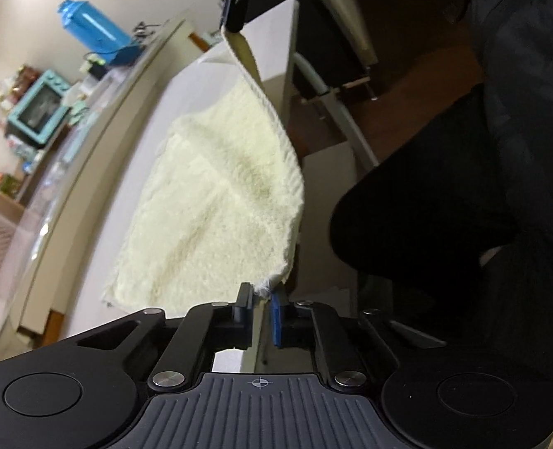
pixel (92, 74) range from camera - 82.5 cm
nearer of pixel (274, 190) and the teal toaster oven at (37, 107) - Pixel (274, 190)
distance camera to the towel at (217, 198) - 25.3 cm
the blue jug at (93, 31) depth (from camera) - 71.9 cm
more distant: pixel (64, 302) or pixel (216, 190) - Pixel (64, 302)
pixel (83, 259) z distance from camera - 41.7 cm
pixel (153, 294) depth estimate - 24.5 cm
